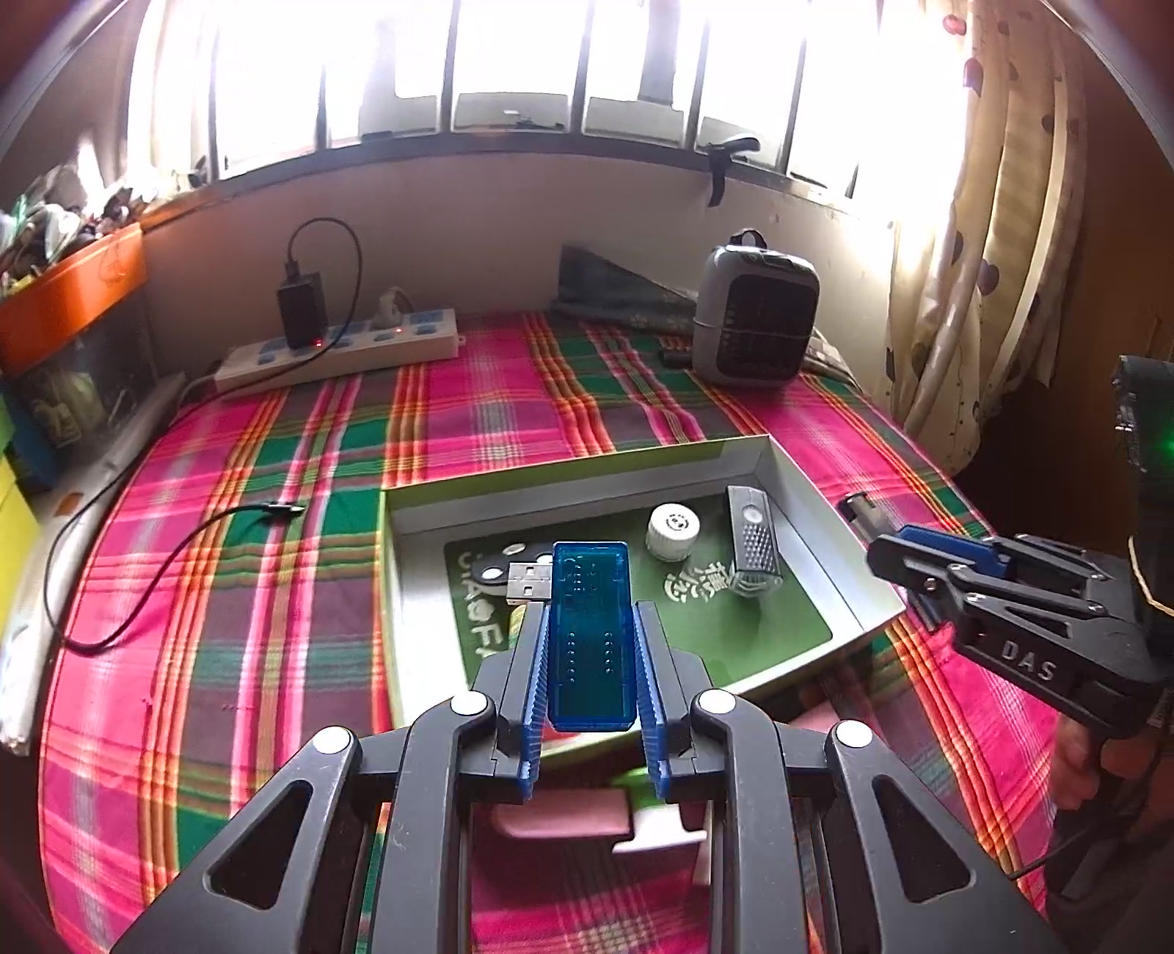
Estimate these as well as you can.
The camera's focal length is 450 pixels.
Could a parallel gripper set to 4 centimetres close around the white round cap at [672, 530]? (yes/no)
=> Yes
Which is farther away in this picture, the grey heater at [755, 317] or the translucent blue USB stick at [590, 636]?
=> grey heater
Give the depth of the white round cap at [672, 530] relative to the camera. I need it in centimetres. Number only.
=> 23.3
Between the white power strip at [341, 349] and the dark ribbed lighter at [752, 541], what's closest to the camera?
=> dark ribbed lighter
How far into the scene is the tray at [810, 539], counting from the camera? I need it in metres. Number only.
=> 0.254
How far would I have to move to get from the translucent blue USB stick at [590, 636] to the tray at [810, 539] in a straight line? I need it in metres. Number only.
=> 0.198
